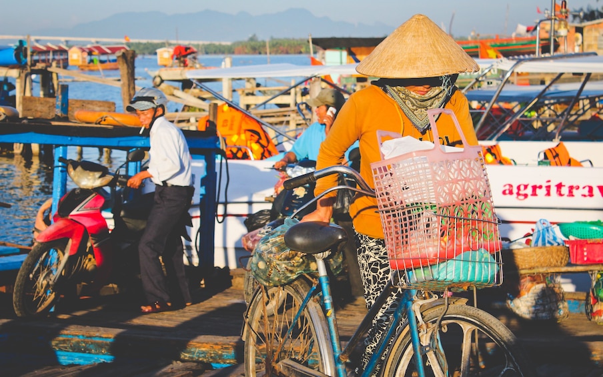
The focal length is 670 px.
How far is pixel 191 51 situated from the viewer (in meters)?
30.8

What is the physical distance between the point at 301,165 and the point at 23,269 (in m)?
2.77

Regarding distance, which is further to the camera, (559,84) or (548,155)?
(559,84)

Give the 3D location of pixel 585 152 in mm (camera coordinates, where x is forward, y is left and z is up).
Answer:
(10703, -4501, 571)

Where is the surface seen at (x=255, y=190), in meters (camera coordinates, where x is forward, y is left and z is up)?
(8.62, 0.59, -0.03)

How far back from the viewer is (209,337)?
4.98 meters

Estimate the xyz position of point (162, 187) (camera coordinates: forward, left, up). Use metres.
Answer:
(5.85, 1.21, 0.01)

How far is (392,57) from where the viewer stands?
3.07m

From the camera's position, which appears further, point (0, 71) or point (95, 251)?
point (0, 71)

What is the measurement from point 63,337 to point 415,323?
3.39m

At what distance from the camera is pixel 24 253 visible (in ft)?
23.8

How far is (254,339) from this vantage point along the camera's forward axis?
3.69m

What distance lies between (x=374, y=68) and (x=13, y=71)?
73.0 ft

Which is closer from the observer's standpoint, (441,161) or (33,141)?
(441,161)

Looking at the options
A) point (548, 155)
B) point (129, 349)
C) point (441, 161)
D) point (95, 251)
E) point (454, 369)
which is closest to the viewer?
point (441, 161)

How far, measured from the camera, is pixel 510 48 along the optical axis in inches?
1649

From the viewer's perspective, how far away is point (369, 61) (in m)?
3.17

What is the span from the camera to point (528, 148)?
1073cm

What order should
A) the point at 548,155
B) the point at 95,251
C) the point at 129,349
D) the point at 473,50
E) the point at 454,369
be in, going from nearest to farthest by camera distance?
the point at 454,369 < the point at 129,349 < the point at 95,251 < the point at 548,155 < the point at 473,50

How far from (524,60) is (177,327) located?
6.45 meters

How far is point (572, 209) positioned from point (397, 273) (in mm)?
6285

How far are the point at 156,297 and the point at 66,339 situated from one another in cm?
99

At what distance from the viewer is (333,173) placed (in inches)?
119
